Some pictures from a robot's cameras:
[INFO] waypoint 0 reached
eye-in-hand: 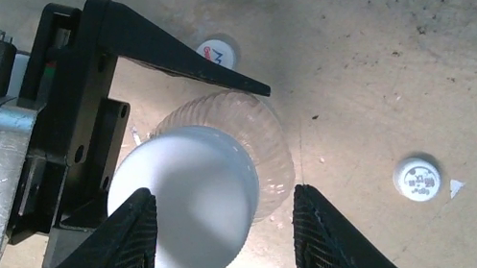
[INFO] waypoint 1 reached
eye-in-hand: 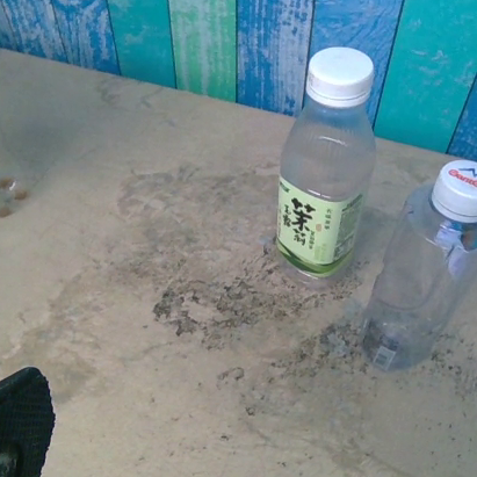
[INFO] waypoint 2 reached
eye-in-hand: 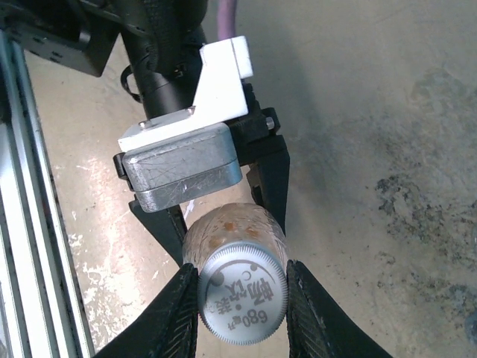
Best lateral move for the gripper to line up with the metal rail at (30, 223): left.
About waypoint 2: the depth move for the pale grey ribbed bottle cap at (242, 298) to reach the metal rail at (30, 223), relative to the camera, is farther
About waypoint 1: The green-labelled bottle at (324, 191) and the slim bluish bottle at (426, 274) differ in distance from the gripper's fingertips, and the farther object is the green-labelled bottle.
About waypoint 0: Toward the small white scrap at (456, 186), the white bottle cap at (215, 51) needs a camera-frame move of 18 centimeters right, 10 centimeters down and 2 centimeters back.
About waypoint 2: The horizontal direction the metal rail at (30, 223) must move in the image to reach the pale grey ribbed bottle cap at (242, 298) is right.
